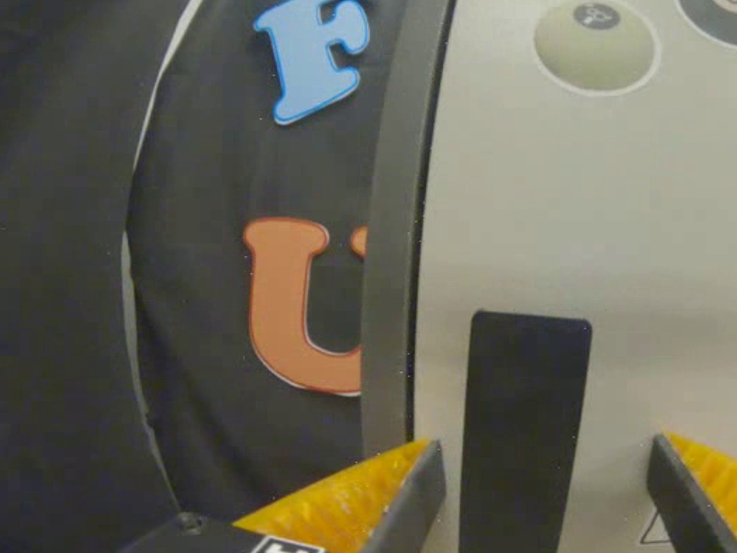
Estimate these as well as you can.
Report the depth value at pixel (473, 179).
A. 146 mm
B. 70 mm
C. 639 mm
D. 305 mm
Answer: A. 146 mm
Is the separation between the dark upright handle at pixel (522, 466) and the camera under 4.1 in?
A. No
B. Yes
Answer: A. No
